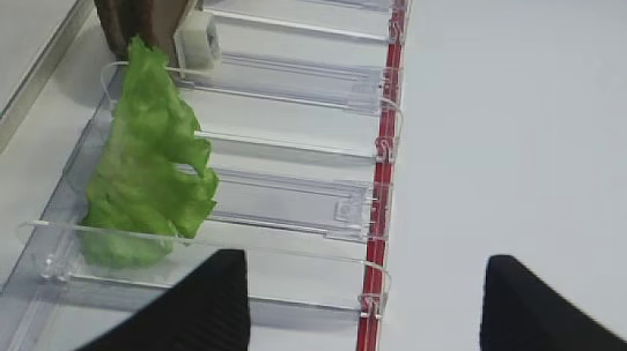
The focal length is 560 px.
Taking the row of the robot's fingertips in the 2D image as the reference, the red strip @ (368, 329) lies below it.
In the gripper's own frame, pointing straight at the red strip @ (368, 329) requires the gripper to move down.
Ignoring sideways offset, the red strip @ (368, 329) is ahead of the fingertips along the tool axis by 13.8cm.
